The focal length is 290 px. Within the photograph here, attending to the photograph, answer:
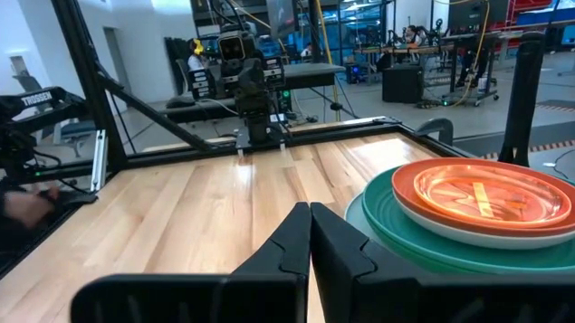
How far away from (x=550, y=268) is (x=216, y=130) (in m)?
1.087

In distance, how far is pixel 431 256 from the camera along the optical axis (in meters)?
0.273

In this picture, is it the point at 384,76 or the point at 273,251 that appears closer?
the point at 273,251

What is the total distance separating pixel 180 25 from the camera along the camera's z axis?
17.917 ft

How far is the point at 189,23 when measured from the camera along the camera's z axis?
551.9 cm

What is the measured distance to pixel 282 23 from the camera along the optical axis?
1160 millimetres

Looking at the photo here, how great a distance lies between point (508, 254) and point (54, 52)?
512.4 centimetres

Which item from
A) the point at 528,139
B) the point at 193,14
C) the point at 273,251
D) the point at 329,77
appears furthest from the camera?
the point at 193,14

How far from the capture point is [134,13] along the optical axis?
16.683ft

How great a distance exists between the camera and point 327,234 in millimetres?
80

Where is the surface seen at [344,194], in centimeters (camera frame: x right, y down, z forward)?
(9.7, 5.6, 49.9)

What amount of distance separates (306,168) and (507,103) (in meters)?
4.584

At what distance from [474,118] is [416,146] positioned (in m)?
3.577

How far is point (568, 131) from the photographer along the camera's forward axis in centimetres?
285.9

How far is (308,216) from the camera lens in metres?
0.091

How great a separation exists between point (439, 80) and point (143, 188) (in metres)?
5.419

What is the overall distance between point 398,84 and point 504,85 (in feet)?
5.761

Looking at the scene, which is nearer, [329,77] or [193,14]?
[329,77]

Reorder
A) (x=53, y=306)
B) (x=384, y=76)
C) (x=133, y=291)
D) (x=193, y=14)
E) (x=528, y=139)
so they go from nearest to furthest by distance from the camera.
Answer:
(x=133, y=291) → (x=53, y=306) → (x=528, y=139) → (x=384, y=76) → (x=193, y=14)

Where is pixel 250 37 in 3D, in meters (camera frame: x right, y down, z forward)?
(-0.075, -0.250, 0.590)

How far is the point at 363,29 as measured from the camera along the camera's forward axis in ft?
17.809

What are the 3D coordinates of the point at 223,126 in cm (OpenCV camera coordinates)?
(-26.3, -14.4, 119.9)

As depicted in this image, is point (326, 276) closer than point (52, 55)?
Yes
